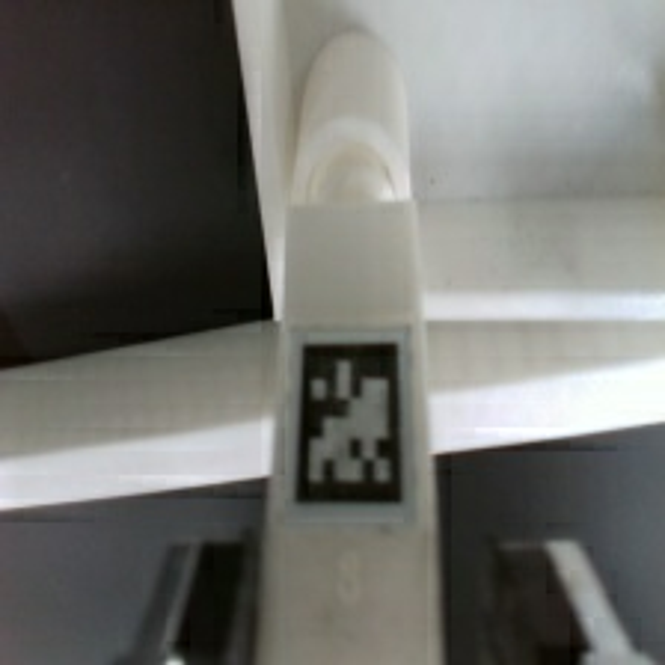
lens-to-spot at pixel [221, 238] distance (cm) ... 17.5
larger camera distance the spot at pixel [161, 322] or the spot at pixel [494, 423] ... spot at pixel [161, 322]
d(the spot at pixel [497, 146], the spot at pixel [494, 423]) (cm) ... 5.2
